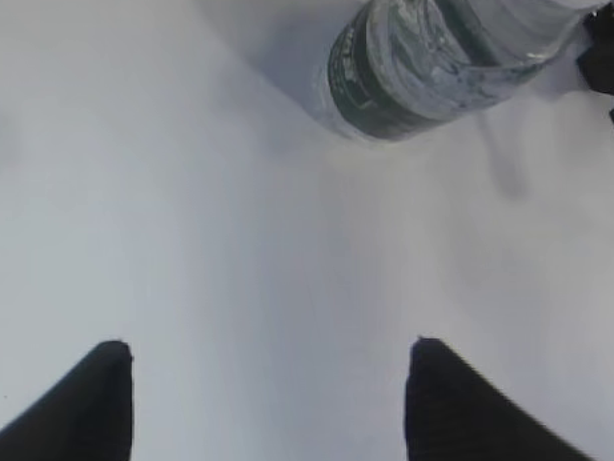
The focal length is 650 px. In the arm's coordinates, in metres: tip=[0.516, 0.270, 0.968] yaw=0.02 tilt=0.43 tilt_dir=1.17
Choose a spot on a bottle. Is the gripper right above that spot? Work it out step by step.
Bottle: at (485, 5)
Spot straight below the gripper: (193, 290)
Offset right in the picture ≈ 0.069 m
Offset up in the picture ≈ 0.091 m
Picture right, in the arm's axes = (cos(yaw), sin(yaw)) = (cos(0.02), sin(0.02)) = (1.000, 0.020)
Picture up, in the arm's axes = (-sin(yaw), cos(yaw)) = (-0.020, 1.000)
Move = offset right × picture right + offset up × picture up = 0.069 × (1.000, 0.020) + 0.091 × (-0.020, 1.000) = (0.067, 0.092) m
Target = tip + move = (0.516, 0.270) + (0.067, 0.092) = (0.583, 0.362) m
Length of the move = √(0.067² + 0.092²) = 0.114 m
Lined up (within 0.02 m)? 0.114 ≥ 0.02, so no
